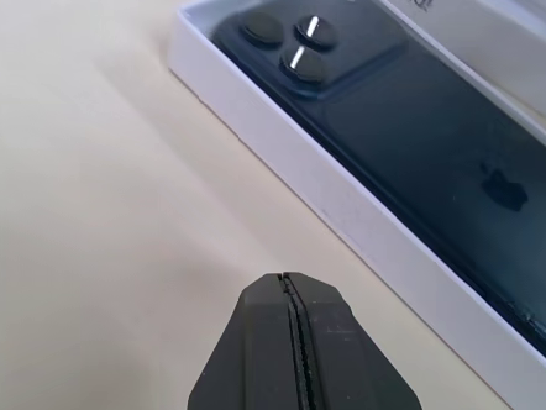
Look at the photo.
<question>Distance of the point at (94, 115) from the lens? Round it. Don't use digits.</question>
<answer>Five inches</answer>
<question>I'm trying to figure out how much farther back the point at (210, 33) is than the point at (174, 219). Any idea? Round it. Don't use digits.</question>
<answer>One inch</answer>
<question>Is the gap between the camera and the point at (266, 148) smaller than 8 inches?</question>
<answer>Yes</answer>
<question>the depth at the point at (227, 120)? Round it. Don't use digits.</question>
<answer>Six inches</answer>
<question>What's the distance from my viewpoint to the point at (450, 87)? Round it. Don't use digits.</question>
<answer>Seven inches</answer>
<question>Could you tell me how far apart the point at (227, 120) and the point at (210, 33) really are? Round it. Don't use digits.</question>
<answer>One inch</answer>
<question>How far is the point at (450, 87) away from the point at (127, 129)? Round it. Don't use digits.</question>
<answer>Four inches</answer>
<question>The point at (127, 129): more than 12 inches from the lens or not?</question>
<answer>No</answer>
